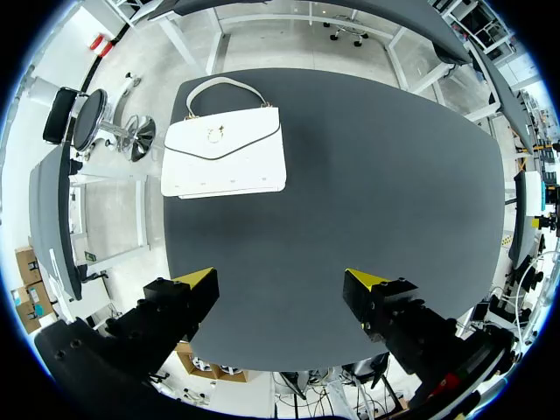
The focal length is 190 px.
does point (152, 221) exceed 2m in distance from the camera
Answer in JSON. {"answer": false}
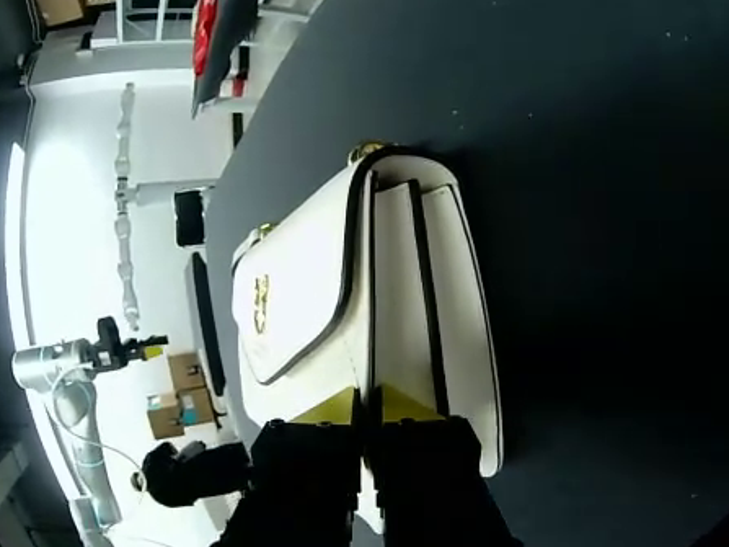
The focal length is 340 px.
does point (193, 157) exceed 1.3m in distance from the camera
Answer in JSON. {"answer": true}
